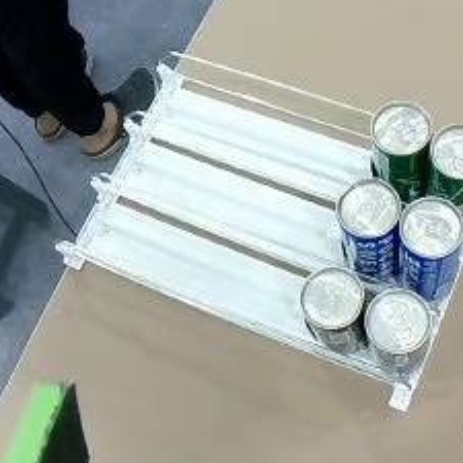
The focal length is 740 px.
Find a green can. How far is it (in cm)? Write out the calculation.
Position in the image: (398, 130)
Opposite edges: (373, 152), (429, 152)
Size in pixels = 429 - 373 = 56 px
Physical size ~ 4.6 cm
Distance = focal length * physical size / size in pixels = 740 * 4.6 / 56 = 60.8 cm
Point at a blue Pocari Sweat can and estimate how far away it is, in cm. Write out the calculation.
Position in the image: (371, 206)
Opposite edges: (342, 230), (398, 230)
Size in pixels = 398 - 342 = 56 px
Physical size ~ 4.4 cm
Distance = focal length * physical size / size in pixels = 740 * 4.4 / 56 = 58.1 cm
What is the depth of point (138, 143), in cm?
80.1
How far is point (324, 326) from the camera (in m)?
0.568
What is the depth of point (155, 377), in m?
0.693
